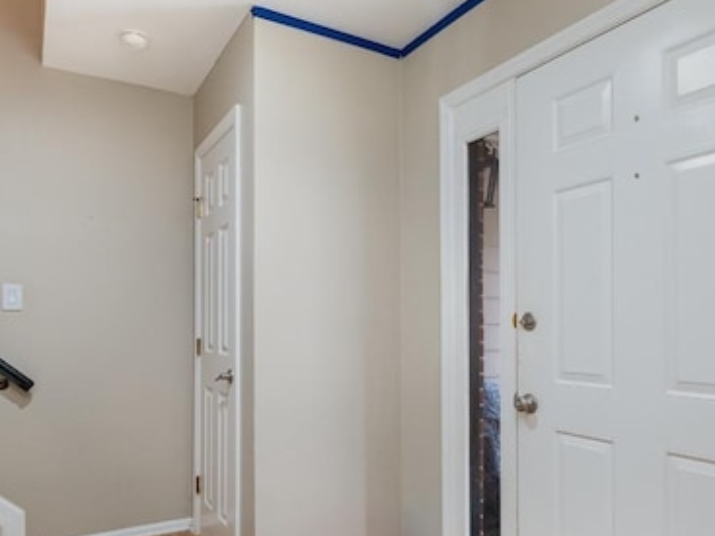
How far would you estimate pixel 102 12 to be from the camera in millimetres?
2246

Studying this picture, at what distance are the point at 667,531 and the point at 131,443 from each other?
2402mm

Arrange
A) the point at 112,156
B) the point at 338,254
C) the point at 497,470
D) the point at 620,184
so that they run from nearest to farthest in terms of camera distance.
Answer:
the point at 620,184 < the point at 497,470 < the point at 338,254 < the point at 112,156

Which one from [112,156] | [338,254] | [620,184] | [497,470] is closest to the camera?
[620,184]

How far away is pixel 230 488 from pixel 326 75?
1.84 meters

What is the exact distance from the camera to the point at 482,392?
2.07m

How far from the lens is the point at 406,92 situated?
2537 mm

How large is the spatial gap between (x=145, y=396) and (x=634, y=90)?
2.53 metres

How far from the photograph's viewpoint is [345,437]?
2258 millimetres

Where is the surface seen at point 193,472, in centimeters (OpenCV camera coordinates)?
(-90, 112, 282)

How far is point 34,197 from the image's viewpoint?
2616mm

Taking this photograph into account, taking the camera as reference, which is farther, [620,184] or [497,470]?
[497,470]

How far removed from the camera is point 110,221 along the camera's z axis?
278 centimetres

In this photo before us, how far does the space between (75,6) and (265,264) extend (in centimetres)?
125

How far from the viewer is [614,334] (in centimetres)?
160

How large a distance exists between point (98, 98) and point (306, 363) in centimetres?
178

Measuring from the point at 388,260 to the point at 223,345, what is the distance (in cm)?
86

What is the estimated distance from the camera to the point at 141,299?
282 cm

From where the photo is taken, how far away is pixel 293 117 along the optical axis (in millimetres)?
2275

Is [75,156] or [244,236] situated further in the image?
[75,156]

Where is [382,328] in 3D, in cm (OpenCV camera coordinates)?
(11, 28, 240)

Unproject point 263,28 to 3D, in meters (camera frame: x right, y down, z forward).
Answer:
(-0.38, -0.94, 2.25)
